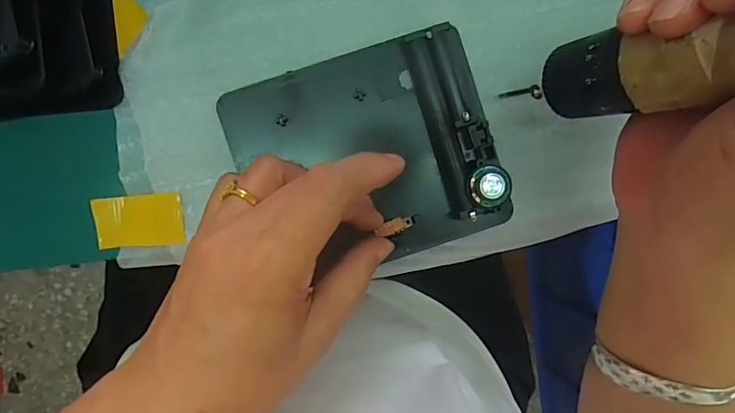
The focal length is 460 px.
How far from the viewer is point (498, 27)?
247mm

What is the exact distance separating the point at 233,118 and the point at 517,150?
154mm

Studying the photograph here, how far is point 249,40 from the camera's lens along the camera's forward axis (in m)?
0.243

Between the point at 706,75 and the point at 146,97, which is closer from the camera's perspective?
the point at 706,75

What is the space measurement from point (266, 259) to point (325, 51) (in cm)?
12.9

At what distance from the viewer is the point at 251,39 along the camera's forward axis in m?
0.243

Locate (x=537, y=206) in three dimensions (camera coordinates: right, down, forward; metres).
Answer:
(0.094, 0.000, 0.252)

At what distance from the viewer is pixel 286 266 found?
0.543 feet

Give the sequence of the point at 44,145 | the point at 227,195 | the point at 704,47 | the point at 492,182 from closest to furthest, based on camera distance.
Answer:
1. the point at 704,47
2. the point at 227,195
3. the point at 492,182
4. the point at 44,145

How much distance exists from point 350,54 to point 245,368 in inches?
6.44

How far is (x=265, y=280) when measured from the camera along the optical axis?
0.541ft

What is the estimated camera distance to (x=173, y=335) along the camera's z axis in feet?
0.577

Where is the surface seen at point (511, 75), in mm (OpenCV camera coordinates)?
(79, -71, 250)

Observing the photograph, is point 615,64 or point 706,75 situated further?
point 615,64

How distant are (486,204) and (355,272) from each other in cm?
7.4

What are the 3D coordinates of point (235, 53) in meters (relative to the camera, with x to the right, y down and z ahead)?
(-0.070, -0.081, 0.243)

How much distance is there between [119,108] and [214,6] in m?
0.073

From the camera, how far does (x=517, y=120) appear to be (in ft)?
0.818

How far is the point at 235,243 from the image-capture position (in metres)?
0.171

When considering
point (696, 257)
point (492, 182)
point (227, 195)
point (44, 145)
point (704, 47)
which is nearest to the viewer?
point (704, 47)

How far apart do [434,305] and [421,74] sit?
0.232 metres

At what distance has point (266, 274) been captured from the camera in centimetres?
16.5

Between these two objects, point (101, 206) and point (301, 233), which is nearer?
point (301, 233)
